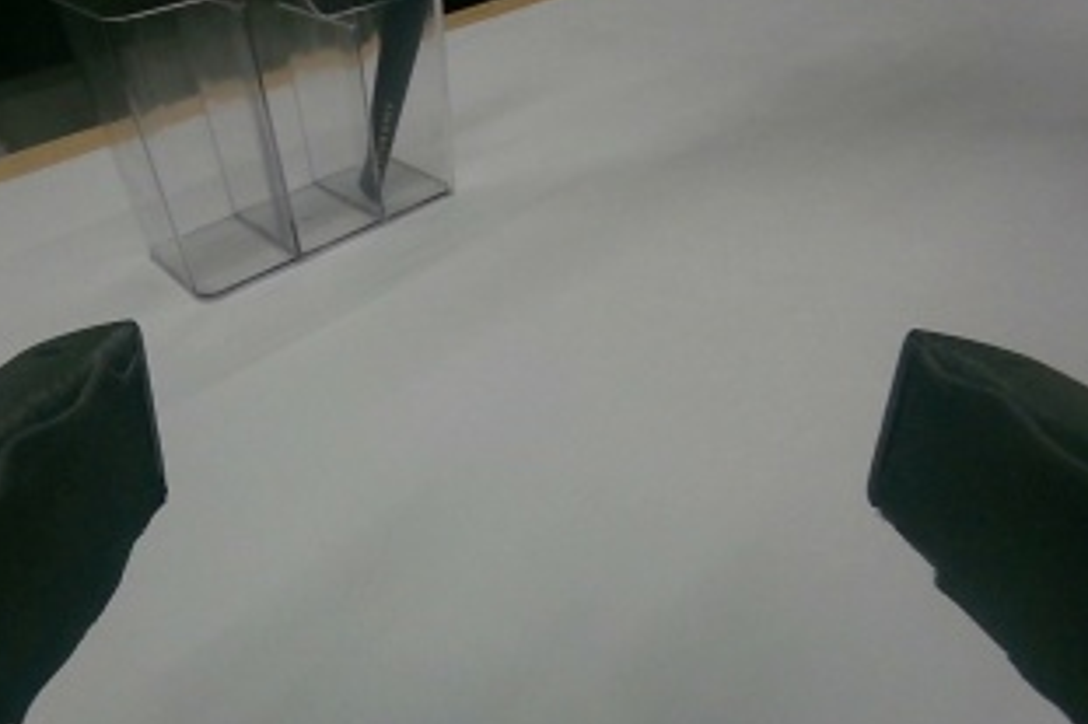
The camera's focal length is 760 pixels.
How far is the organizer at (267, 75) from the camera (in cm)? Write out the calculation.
Real span ≈ 13.1 cm
Edges: (116, 152), (440, 31)
Span in the image = √((440 - 116)² + (152 - 31)²) = 346 px
Distance = focal length × real span / span in the image = 760 × 13.1 / 346 = 28.8 cm
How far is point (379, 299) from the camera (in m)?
0.286
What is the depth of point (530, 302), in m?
0.278
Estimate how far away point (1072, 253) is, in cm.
27.9
